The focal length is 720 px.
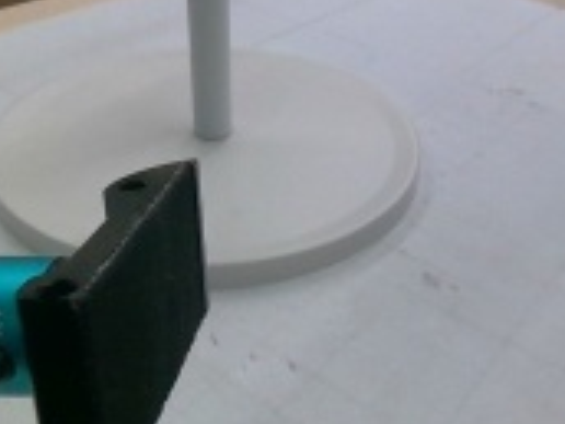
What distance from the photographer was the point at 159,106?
1.267 ft

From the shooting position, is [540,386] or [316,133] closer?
[540,386]

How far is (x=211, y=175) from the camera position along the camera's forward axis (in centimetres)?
33.5

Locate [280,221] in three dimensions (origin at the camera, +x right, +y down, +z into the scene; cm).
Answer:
(0.0, 0.4, 30.8)

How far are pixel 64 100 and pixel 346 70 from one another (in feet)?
0.57

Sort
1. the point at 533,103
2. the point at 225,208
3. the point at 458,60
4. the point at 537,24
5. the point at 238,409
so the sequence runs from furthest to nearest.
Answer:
the point at 537,24 > the point at 458,60 > the point at 533,103 > the point at 225,208 > the point at 238,409

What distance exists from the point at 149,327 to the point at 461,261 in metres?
0.24

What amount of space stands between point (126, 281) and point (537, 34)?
0.52m

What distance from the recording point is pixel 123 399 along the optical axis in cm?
7.9

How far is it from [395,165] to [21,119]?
0.19 m

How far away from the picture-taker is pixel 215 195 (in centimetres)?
32.2

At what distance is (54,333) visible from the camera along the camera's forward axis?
0.07 m

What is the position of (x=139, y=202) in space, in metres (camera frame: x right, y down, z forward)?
(-0.017, -0.001, 0.091)

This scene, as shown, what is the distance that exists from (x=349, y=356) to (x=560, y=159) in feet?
0.63

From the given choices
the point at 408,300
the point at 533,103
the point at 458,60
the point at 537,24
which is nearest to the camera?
the point at 408,300

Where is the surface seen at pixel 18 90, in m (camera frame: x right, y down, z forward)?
(-0.148, -0.069, 0.420)

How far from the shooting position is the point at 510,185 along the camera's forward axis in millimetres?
356

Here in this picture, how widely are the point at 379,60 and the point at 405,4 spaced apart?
0.12m

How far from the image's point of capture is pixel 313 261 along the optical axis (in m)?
0.30

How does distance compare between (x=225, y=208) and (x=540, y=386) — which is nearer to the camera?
(x=540, y=386)

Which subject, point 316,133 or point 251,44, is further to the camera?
point 251,44

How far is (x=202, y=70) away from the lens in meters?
0.34

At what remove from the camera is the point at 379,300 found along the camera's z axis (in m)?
0.29
